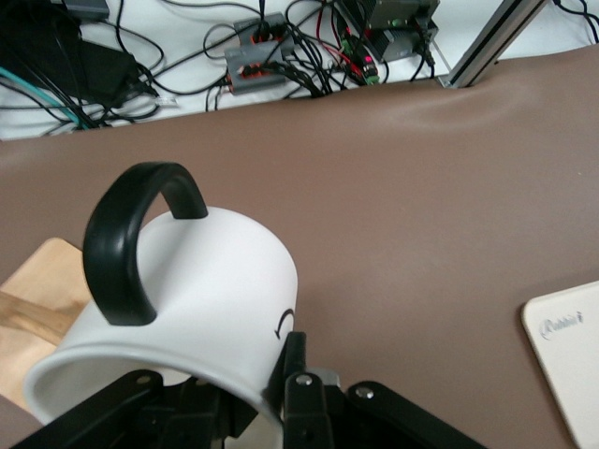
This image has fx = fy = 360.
Of the spot at x=182, y=301 and the spot at x=393, y=366, which one is farther from the camera?
1) the spot at x=182, y=301
2) the spot at x=393, y=366
2)
Which of the spot at x=452, y=97 and the spot at x=237, y=251 is at the greater distance from the camera?
1) the spot at x=237, y=251
2) the spot at x=452, y=97
2)
I'm wondering how far the spot at x=393, y=366 is from the spot at x=315, y=225.
1) 0.218 metres
2) 0.123 metres
1)
How far from the camera would you say the spot at x=200, y=128 is?
1) 0.553 metres
2) 0.384 metres
1)
From the viewpoint of this shot, is the spot at x=495, y=226 under 0.9 metres away?
1) Yes
2) No
1)
